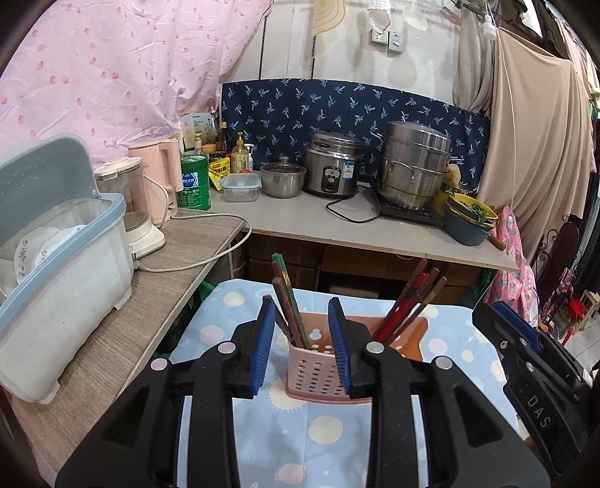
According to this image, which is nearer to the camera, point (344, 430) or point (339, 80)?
point (344, 430)

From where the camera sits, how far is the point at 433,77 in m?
0.863

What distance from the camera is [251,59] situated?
37.40 inches

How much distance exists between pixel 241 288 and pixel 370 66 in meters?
1.211

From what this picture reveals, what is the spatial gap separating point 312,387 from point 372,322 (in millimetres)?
126

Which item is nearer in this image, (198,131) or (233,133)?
(198,131)

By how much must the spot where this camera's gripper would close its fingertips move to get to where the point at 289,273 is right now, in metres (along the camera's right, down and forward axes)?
(-0.042, 0.080, 0.758)

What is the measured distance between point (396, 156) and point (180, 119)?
3.047 feet

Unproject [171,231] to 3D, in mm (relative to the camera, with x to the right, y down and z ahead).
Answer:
(-358, -32, 570)

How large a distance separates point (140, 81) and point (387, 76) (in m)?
1.130

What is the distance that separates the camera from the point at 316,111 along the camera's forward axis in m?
0.993

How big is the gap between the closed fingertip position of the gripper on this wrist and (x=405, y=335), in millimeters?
245

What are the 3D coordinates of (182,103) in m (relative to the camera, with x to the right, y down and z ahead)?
(-0.515, -0.613, 0.775)

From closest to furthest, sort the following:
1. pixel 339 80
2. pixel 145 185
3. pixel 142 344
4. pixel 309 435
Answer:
1. pixel 309 435
2. pixel 142 344
3. pixel 145 185
4. pixel 339 80

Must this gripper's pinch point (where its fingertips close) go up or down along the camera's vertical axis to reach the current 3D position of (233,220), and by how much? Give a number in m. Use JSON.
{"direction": "up", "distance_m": 0.100}

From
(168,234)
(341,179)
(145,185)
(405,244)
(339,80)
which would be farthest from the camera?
(339,80)

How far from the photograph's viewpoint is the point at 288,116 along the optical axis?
103.2 cm

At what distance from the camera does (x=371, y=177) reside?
1.132 meters

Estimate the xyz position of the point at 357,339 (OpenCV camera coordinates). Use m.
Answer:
(0.023, 0.039, 0.086)

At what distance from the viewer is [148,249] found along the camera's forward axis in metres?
0.462

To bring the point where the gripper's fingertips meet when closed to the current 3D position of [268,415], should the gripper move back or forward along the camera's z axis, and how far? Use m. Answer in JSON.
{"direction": "forward", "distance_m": 0.139}

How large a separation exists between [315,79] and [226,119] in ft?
1.683

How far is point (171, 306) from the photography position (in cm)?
35.7

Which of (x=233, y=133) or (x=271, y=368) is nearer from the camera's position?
(x=271, y=368)

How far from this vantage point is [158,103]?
591 mm

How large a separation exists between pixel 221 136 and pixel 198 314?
2.806 ft

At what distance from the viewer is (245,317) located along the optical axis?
437 millimetres
